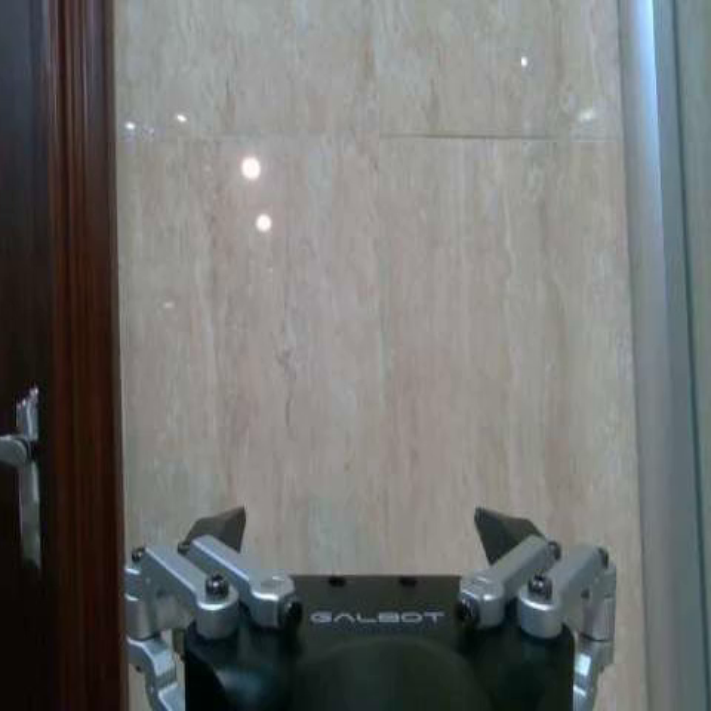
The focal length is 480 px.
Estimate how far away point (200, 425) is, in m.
0.45
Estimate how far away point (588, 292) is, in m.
0.49
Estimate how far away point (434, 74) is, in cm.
47.9
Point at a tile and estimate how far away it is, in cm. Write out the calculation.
Location: (468, 67)
Edge pixels: (378, 68), (618, 68)
Size in the image = 618 - 378 = 240 px
Real size ≈ 25.8 cm
Depth = focal length · real size / size in the image = 480 · 25.8 / 240 = 51.6 cm
